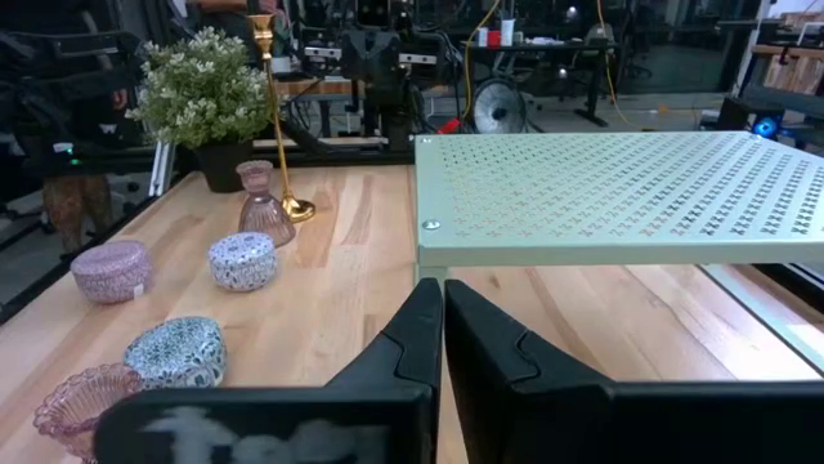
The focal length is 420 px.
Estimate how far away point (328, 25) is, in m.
0.523
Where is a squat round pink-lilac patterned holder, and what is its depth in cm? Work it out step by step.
Position in the image: (112, 266)
Edges: (104, 245), (122, 300)
Apparent size = √((122 - 104)² + (300 - 245)²) = 58 px
Physical size ≈ 5.7 cm
Depth = focal length · physical size / apparent size = 420 · 5.7 / 58 = 41.3 cm
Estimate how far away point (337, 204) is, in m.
0.600
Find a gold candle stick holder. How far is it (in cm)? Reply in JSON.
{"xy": [299, 208], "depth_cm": 56.3}
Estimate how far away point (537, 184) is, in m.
0.284
